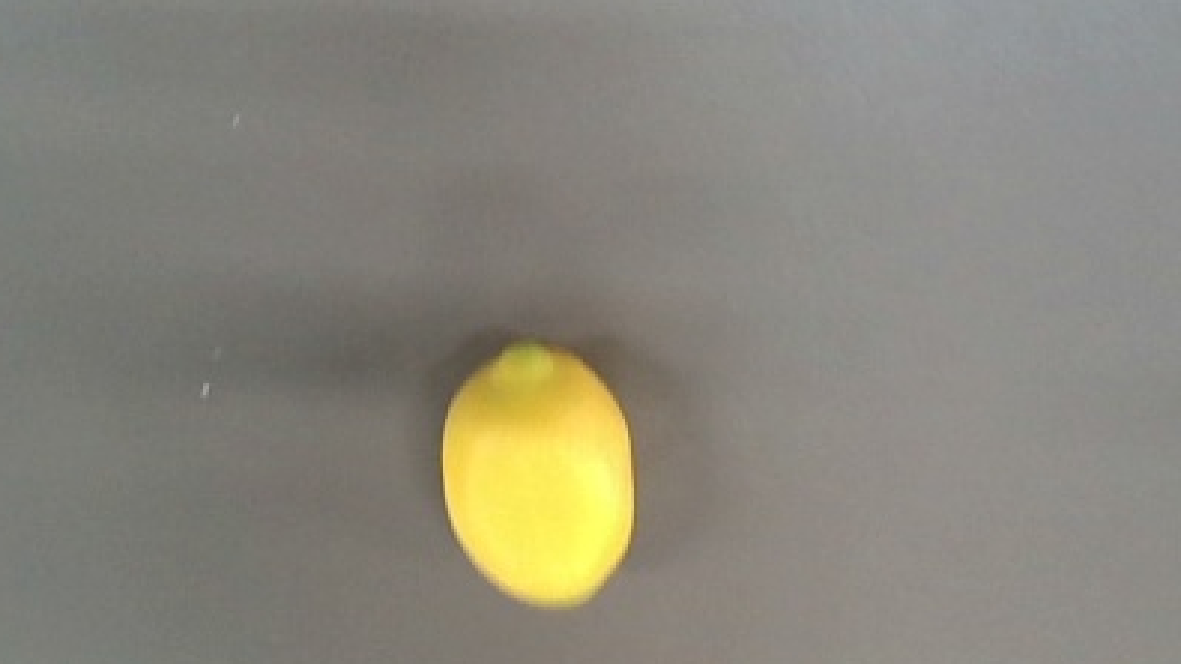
<question>How wide does the hand have to open to take the yellow-orange lemon seen at (539, 477)? (Unit: centimetres) Answer in JSON.</question>
<answer>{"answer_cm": 6.2}</answer>
<question>The yellow-orange lemon seen at (539, 477) — depth? (Unit: centimetres) Answer in JSON.</question>
<answer>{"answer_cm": 36.0}</answer>
